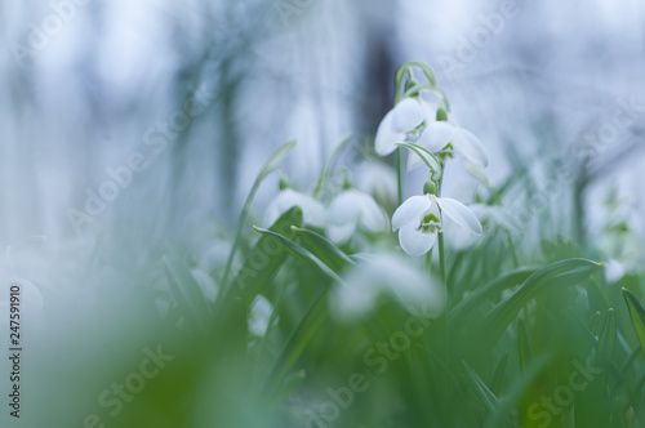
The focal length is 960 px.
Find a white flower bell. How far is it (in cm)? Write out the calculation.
Location: (386, 284)
Endpoints: (333, 289), (443, 286)
Size in the image = sqrt((443 - 333)^2 + (289 - 286)^2) = 110 px
Physical size: about 2.8 cm
Distance = focal length * physical size / size in the image = 960 * 2.8 / 110 = 24.4 cm
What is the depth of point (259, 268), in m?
0.284
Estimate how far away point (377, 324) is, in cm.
26.9
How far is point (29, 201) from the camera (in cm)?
37.0
